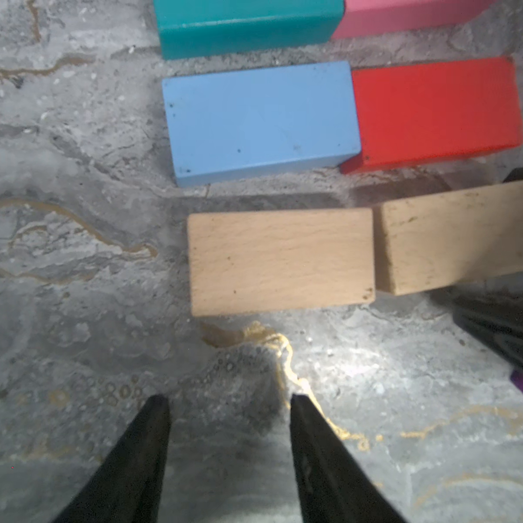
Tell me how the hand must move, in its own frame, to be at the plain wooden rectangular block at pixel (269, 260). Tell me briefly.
Move 1.2 centimeters right, 4.4 centimeters up and 1.6 centimeters forward.

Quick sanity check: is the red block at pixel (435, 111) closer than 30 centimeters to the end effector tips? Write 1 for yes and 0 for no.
1

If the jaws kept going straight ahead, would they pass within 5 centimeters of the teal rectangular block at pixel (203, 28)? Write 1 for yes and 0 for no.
0

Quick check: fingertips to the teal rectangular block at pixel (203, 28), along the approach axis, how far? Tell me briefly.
Roughly 4.6 centimeters ahead of the tips.

